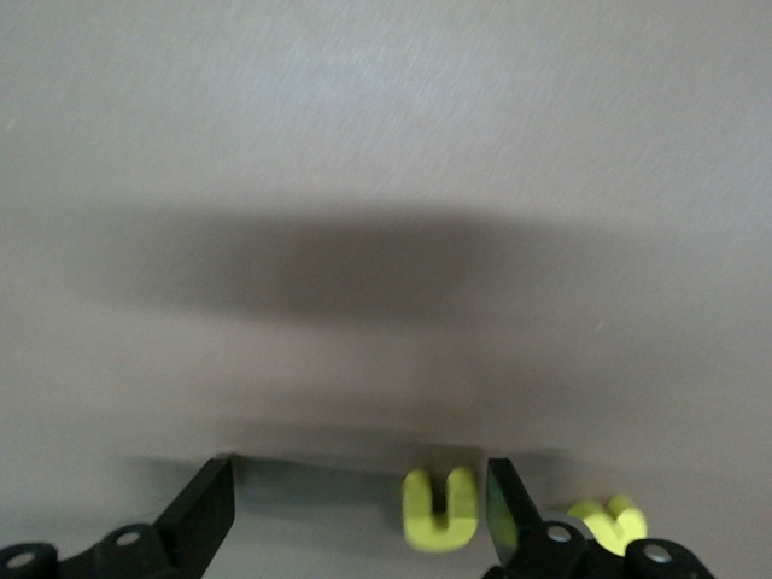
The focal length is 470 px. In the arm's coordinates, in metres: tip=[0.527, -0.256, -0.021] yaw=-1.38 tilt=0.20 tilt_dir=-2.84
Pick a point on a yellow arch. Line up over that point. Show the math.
Yellow arch: pixel (440, 508)
Spot straight below the gripper: (360, 471)
Offset right in the image ≈ 0.027 m
Offset up in the image ≈ -0.005 m
Image right, in the arm's axes = (cos(yaw), sin(yaw)) = (cos(-1.38), sin(-1.38)) = (0.190, -0.982)
Image up, in the arm's axes = (-sin(yaw), cos(yaw)) = (0.982, 0.190)
Move = offset right * image right + offset up * image up = 0.027 * (0.190, -0.982) + (-0.005) * (0.982, 0.190) = (0.000, -0.027) m
Goal = tip + move = (0.527, -0.256) + (0.000, -0.027) = (0.527, -0.283) m
Length of the move = sqrt(0.000^2 + (-0.027)^2) = 0.027 m
Lined up to begin with (within 0.02 m)? 0.027 >= 0.02, so no
